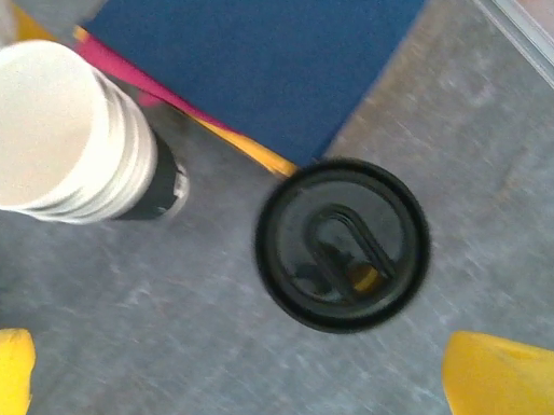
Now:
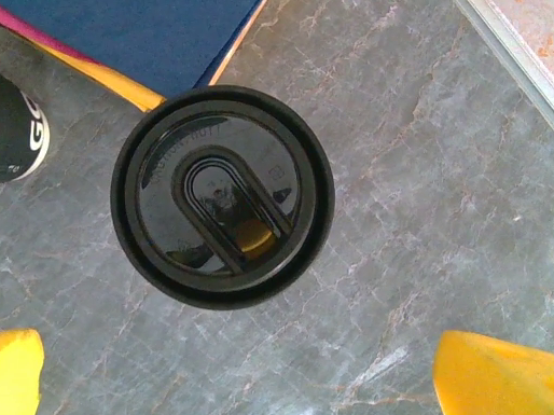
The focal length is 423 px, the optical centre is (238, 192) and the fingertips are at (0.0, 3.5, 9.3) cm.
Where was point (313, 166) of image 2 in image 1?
[415, 226]
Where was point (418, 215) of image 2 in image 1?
[512, 275]
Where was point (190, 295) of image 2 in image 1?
[308, 318]
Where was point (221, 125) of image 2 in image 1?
[343, 189]
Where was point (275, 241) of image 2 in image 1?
[382, 281]
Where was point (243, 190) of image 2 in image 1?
[357, 239]
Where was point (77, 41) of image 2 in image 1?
[226, 117]
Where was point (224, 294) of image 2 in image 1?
[337, 320]
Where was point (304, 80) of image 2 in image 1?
[403, 149]
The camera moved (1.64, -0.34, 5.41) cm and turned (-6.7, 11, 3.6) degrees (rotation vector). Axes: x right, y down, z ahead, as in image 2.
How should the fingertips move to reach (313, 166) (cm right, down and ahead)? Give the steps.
In image 1: (415, 226)
Lens distortion: small, but there's too little parallax to triangulate reliably
Depth by eye ≈ 15.8 cm
Right of the camera = (x - centre x) * depth / focal length = (313 - 238) * 15.8 / 423 = 2.8 cm
Down from the camera = (y - centre y) * depth / focal length = (166 - 192) * 15.8 / 423 = -1.0 cm
From the fingertips = (right, down, depth) - fingertips = (2.8, -1.0, 15.8) - (0.0, 3.5, 9.3) = (2.8, -4.5, 6.5) cm
Between the fingers? no
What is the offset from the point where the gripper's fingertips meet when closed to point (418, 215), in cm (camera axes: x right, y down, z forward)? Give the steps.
In image 1: (512, 275)
Lens distortion: small, but there's too little parallax to triangulate reliably
Depth by eye ≈ 27.3 cm
Right of the camera = (x - centre x) * depth / focal length = (418 - 238) * 27.3 / 423 = 11.6 cm
Down from the camera = (y - centre y) * depth / focal length = (215 - 192) * 27.3 / 423 = 1.5 cm
From the fingertips = (right, down, depth) - fingertips = (11.6, 1.5, 27.3) - (0.0, 3.5, 9.3) = (11.6, -2.0, 18.0) cm
Between the fingers? no
